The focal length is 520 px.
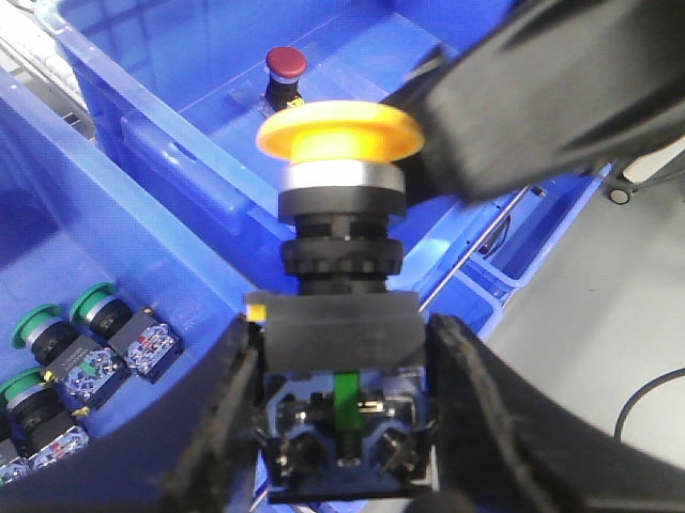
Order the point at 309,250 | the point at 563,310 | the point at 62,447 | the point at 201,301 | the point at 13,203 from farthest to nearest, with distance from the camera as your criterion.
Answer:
the point at 563,310 → the point at 13,203 → the point at 62,447 → the point at 201,301 → the point at 309,250

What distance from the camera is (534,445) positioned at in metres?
0.074

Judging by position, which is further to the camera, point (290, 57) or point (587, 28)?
point (290, 57)

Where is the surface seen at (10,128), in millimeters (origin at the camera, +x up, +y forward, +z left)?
(67, 343, 216)

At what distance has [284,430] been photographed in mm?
110

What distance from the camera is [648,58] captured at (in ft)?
0.301

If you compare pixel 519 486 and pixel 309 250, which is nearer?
pixel 519 486

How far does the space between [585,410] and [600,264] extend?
1.478ft

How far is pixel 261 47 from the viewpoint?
56.8 centimetres

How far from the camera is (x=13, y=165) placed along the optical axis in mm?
402

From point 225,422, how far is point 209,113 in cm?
49.1

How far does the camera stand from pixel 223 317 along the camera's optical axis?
28.3cm

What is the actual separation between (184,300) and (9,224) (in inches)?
8.79

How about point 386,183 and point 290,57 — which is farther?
point 290,57

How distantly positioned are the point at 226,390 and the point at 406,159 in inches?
3.47

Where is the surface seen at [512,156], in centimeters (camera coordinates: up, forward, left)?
(1.4, 9.3, -3.0)

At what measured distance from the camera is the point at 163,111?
0.323 m

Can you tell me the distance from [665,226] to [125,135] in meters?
1.715

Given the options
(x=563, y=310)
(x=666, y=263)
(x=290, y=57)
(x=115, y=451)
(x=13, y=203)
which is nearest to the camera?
(x=115, y=451)

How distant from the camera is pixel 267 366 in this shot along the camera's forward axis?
0.111 m

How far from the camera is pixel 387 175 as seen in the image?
0.384 feet

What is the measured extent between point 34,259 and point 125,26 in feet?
0.657

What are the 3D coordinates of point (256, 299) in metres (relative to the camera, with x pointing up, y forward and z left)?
(-0.015, 0.116, 0.019)
